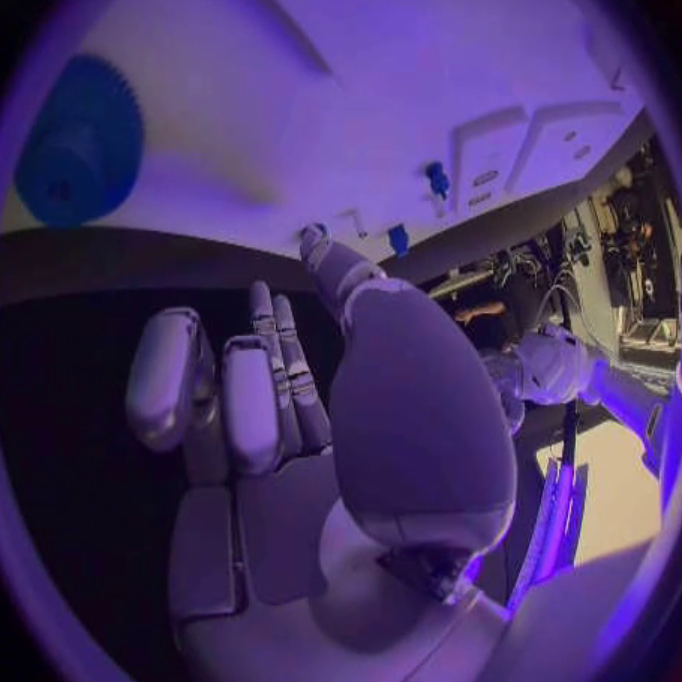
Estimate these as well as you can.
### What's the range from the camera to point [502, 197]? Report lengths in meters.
I'd say 0.166 m.

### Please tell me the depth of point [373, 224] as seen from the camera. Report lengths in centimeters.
It's 18.2 cm away.

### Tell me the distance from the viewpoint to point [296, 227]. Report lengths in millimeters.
Estimated at 148 mm.

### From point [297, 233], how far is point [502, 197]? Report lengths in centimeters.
The distance is about 23.2 cm.

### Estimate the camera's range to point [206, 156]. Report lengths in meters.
That's 0.064 m.

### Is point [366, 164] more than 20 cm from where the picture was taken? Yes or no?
no

